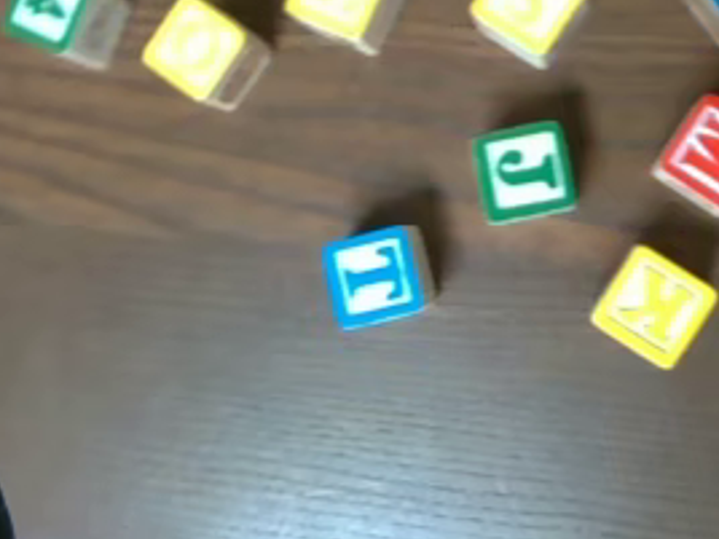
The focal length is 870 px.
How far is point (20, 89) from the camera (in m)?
0.359
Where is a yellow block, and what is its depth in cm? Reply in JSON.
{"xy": [658, 301], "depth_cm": 28.2}
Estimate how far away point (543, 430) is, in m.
0.315
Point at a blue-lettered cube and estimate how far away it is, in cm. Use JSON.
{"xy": [371, 261], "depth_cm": 29.8}
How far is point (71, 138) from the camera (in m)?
0.354
